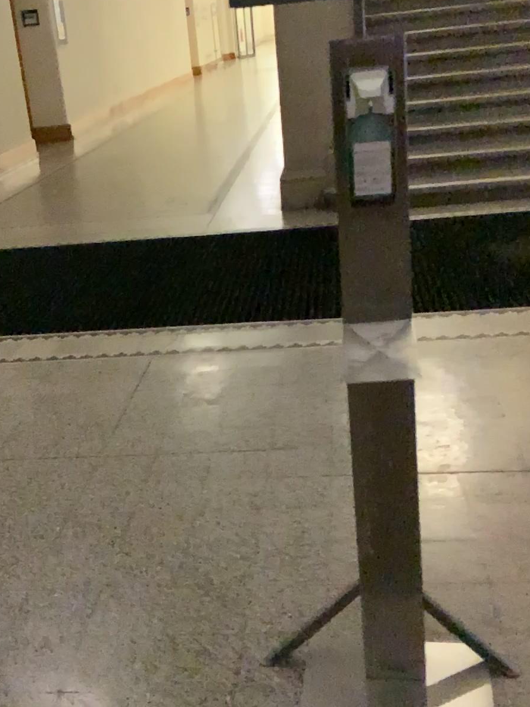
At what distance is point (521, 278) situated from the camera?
4.73 metres

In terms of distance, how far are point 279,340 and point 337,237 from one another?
8.21ft

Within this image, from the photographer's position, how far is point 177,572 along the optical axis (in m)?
2.55

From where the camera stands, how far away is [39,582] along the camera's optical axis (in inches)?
100

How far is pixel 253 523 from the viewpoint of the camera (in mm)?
2770

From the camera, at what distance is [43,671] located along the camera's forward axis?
2.19 meters

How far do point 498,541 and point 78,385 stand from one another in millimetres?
1988

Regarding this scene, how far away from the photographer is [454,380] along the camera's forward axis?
11.9 feet

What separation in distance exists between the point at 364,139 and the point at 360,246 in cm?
23

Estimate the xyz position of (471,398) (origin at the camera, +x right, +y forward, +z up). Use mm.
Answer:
(745, 3465, -162)

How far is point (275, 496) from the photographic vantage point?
2.91 metres

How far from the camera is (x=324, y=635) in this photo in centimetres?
224

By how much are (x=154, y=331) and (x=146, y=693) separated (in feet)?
8.57

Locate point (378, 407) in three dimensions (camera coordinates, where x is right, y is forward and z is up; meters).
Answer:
(0.22, 1.86, -0.10)

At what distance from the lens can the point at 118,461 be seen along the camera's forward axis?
3.23 metres

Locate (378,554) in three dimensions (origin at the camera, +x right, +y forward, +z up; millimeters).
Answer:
(240, 2043, -429)
